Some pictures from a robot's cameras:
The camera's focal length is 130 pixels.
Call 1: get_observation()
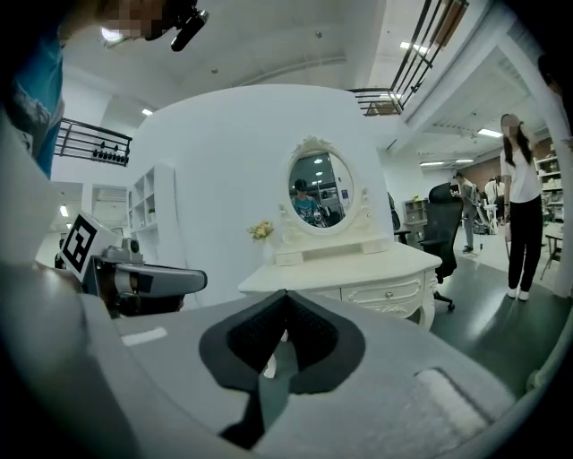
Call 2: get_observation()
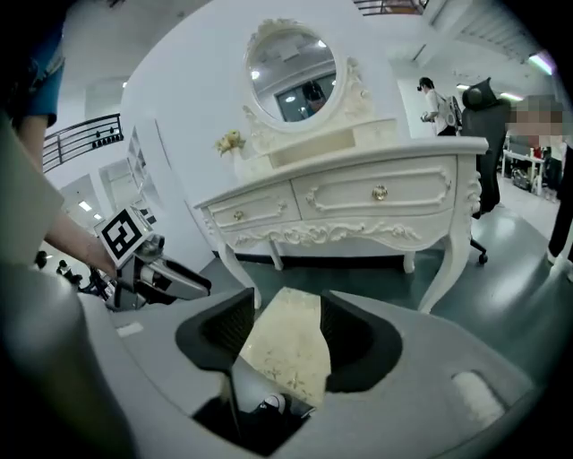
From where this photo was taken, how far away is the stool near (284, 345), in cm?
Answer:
The depth is 26.5 centimetres.
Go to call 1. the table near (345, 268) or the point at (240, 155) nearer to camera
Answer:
The table near (345, 268) sits closer.
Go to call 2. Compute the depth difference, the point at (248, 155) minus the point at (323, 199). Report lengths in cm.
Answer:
Depth difference is 42.7 centimetres.
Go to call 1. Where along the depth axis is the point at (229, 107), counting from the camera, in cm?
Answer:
Maybe 102.6 centimetres.
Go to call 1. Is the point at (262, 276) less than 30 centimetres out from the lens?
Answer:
no
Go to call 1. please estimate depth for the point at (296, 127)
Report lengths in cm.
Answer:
I'd estimate 89.1 centimetres.
